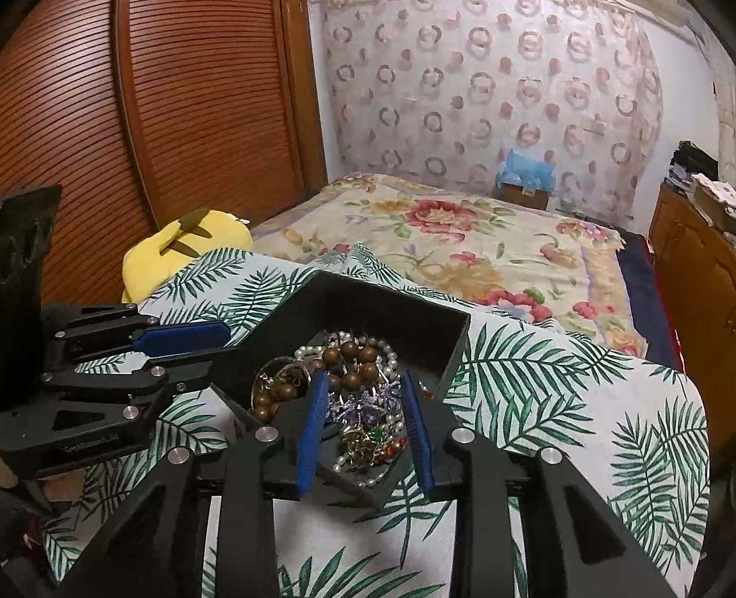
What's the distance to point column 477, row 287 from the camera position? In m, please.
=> The camera is 0.725 m from point column 477, row 287.
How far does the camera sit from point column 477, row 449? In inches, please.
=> The depth is 2.8 in.
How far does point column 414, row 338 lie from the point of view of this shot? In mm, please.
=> 217 mm or so.
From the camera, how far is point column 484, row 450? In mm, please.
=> I'd say 69 mm.
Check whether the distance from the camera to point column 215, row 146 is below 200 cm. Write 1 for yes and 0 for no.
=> 1
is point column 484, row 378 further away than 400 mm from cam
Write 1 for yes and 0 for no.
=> 0
